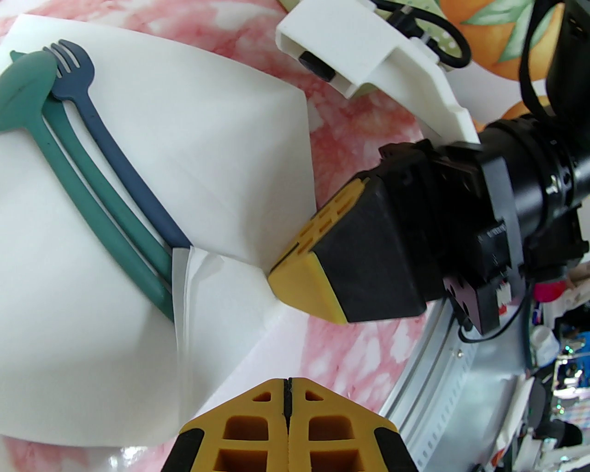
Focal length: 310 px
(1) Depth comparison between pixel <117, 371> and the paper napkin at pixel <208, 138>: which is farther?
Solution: the paper napkin at pixel <208, 138>
